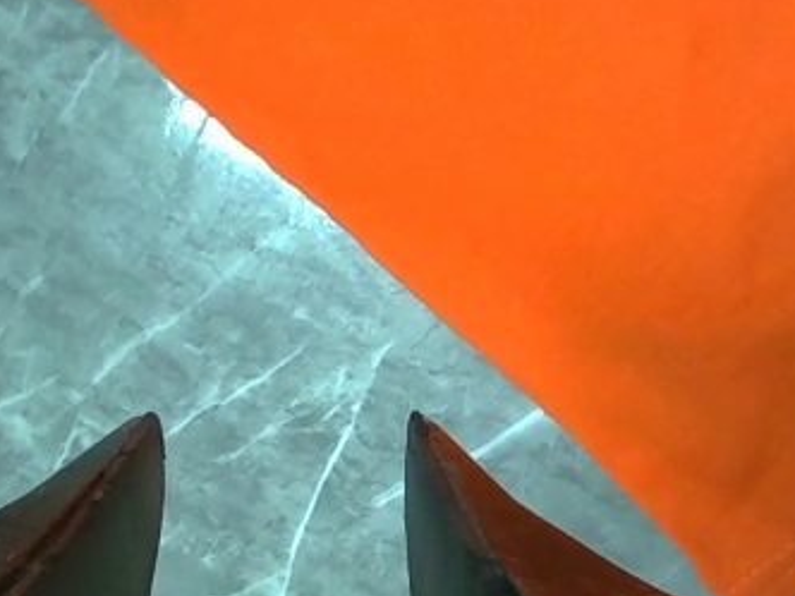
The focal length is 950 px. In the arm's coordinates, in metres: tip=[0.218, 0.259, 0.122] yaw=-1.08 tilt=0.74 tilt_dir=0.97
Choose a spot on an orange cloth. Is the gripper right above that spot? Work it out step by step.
Orange cloth: at (664, 53)
Spot straight below the gripper: (462, 306)
Offset right in the picture ≈ 0.045 m
Offset up in the picture ≈ 0.063 m
Picture right, in the arm's axes = (cos(yaw), sin(yaw)) = (cos(-1.08), sin(-1.08)) = (0.471, -0.882)
Picture up, in the arm's axes = (-sin(yaw), cos(yaw)) = (0.882, 0.471)
Move = offset right × picture right + offset up × picture up = 0.045 × (0.471, -0.882) + 0.063 × (0.882, 0.471) = (0.077, -0.010) m
Goal = tip + move = (0.218, 0.259) + (0.077, -0.010) = (0.295, 0.249) m
Distance to move = √(0.077² + (-0.010)²) = 0.078 m
Lined up (within 0.02 m)? 0.078 ≥ 0.02, so no
